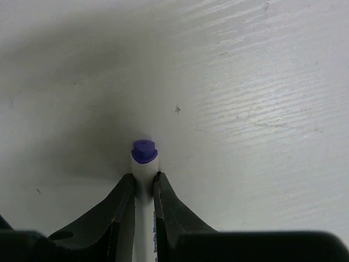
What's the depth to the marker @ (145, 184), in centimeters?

14.0 cm.

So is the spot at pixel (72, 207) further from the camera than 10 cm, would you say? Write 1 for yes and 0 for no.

1

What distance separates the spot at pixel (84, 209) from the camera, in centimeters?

Depth: 15.5 cm.

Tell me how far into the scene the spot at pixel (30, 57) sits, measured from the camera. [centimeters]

11.7 cm, roughly.

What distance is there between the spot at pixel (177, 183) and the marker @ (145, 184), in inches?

It's about 0.8 in.

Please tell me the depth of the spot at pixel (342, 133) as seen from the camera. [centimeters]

I'd estimate 14.7 cm.

